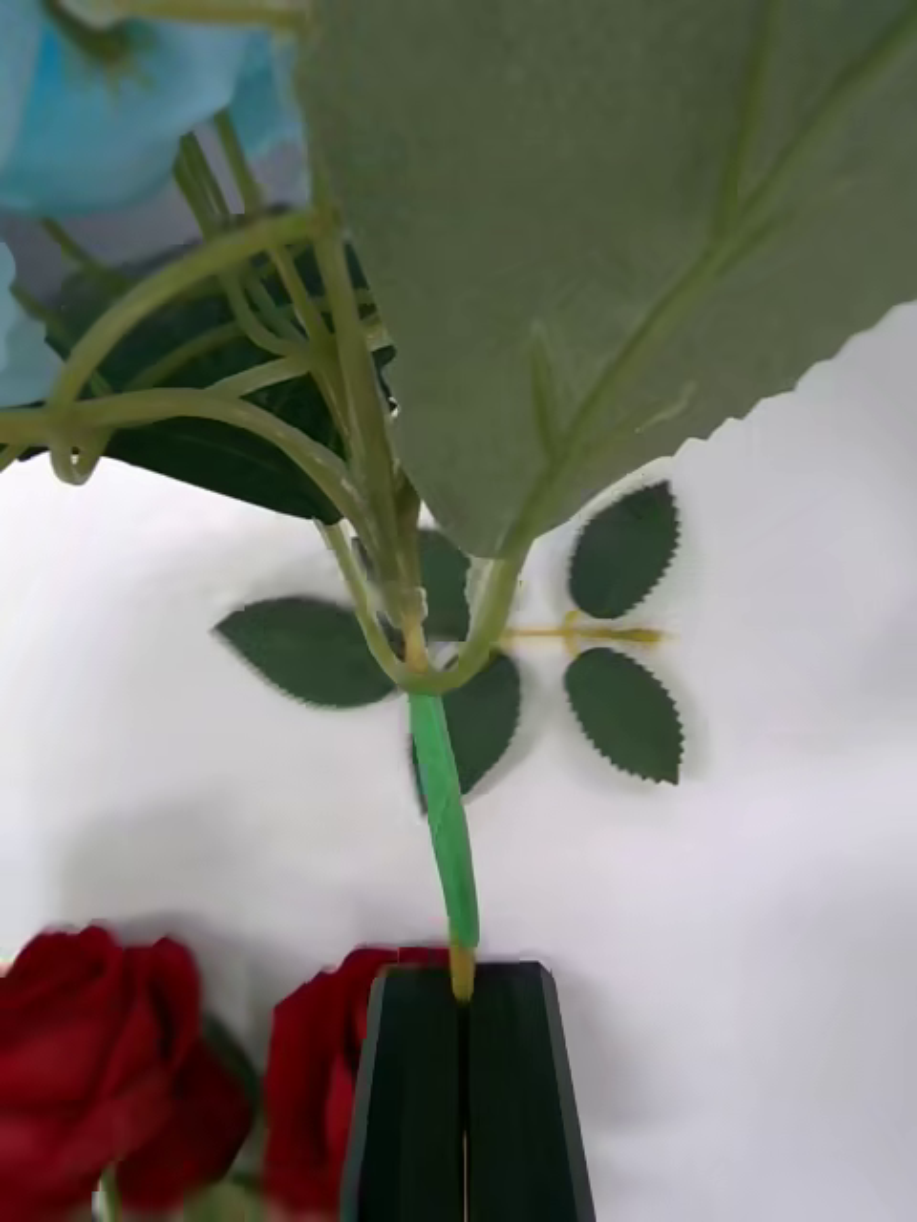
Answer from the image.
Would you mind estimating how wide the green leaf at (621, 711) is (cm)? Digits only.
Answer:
3
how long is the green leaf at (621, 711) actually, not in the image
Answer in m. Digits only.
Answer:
0.05
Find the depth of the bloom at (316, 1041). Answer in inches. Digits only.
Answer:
8
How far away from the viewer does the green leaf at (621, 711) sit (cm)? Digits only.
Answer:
22
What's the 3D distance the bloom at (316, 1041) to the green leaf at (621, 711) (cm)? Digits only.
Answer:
13
